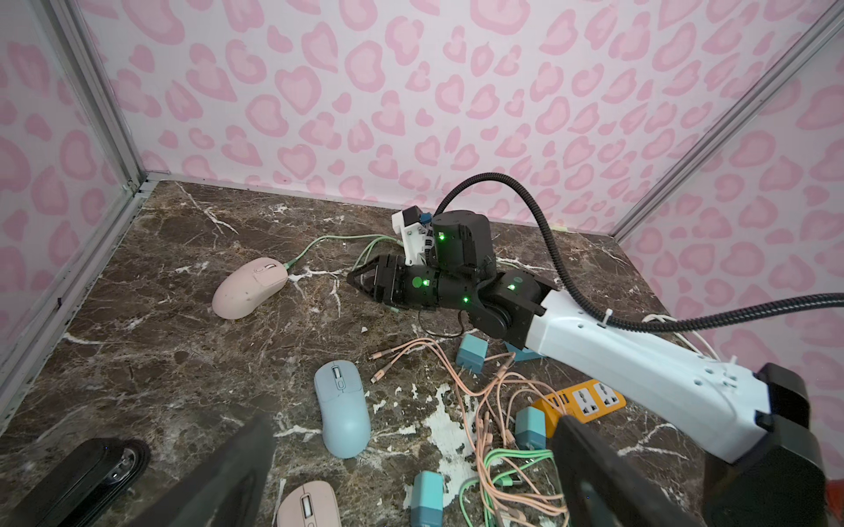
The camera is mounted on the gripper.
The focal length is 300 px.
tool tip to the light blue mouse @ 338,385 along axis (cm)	21
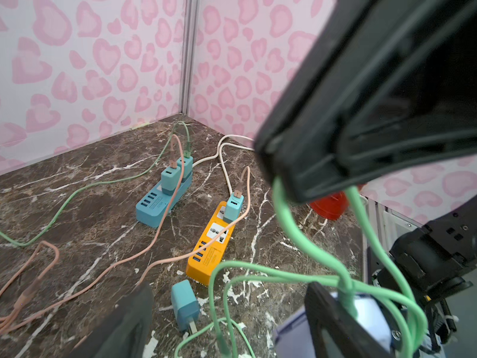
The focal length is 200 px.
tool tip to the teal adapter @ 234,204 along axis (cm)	25
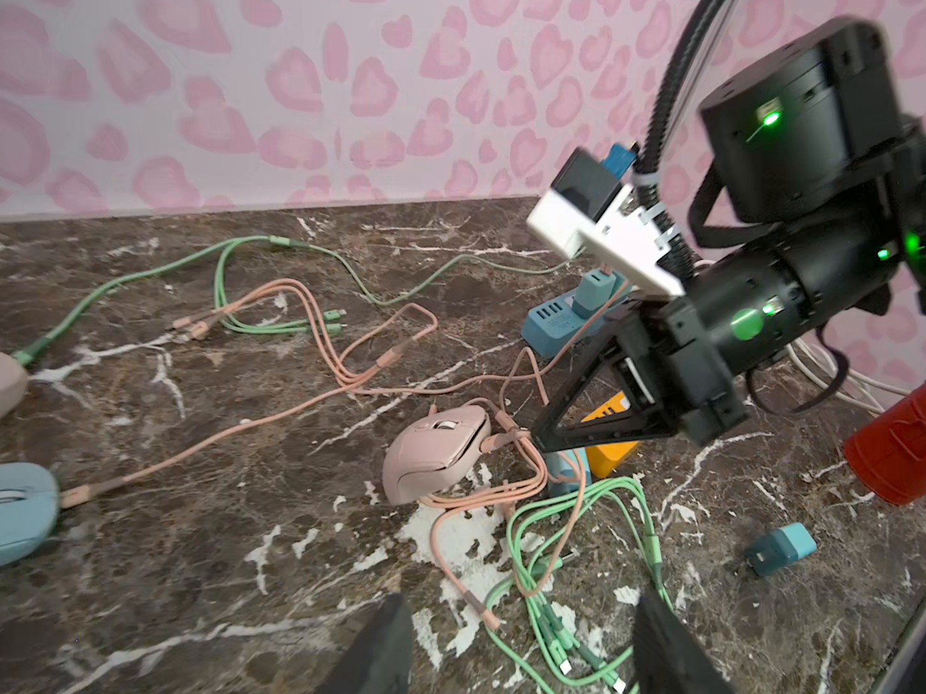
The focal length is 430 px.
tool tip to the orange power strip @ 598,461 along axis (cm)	26
